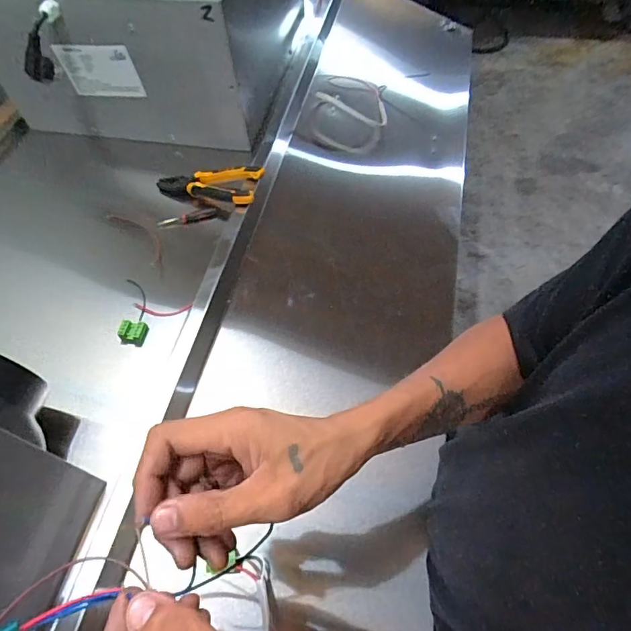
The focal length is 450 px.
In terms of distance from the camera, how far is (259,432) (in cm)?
27.0

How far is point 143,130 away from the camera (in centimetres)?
71.8

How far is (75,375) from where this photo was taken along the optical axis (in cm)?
114.5

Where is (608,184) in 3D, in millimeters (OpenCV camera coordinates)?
(1297, -578, 1999)

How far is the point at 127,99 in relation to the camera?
0.676m

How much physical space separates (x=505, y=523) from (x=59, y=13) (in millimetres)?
782

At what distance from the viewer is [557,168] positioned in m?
2.082

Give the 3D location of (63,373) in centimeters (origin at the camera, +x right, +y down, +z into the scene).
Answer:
(-63.2, 14.6, 113.3)

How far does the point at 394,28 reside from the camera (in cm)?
118.6

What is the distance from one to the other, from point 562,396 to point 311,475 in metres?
0.257

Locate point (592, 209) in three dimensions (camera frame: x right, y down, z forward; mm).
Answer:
(1182, -451, 1929)

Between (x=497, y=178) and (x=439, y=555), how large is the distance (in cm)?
191.3

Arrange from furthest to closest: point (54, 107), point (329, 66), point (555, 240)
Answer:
point (329, 66) → point (555, 240) → point (54, 107)

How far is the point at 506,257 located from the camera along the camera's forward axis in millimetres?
1825

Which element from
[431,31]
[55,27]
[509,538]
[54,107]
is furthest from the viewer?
[431,31]

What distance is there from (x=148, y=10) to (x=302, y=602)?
852mm

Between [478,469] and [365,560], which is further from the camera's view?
[365,560]

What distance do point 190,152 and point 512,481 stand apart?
0.659m

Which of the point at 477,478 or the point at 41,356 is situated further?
the point at 41,356

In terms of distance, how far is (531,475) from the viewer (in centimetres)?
41.0

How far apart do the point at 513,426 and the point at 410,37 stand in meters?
1.193

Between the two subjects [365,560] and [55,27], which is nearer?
[55,27]

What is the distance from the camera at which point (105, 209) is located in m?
0.884
